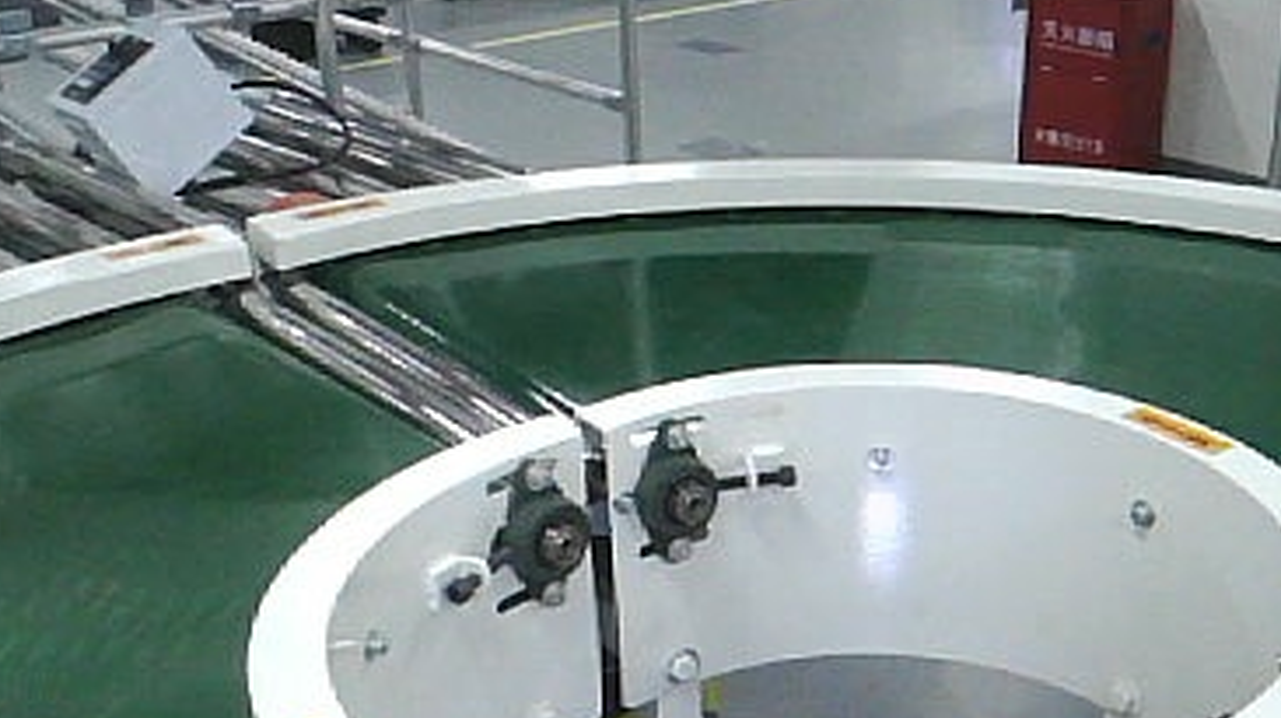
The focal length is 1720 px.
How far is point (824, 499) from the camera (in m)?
1.277
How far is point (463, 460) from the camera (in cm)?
111.7
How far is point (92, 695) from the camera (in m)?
0.957
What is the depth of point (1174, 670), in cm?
119.5
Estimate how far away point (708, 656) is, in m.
1.293
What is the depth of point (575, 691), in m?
1.224
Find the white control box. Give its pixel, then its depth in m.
(155, 99), 1.913 m
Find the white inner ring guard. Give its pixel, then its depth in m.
(1153, 569), 1.191 m
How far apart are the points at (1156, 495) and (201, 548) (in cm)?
62.6
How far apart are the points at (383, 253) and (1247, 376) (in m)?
0.801
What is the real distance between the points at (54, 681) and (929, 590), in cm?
61.2
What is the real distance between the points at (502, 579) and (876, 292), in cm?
51.4
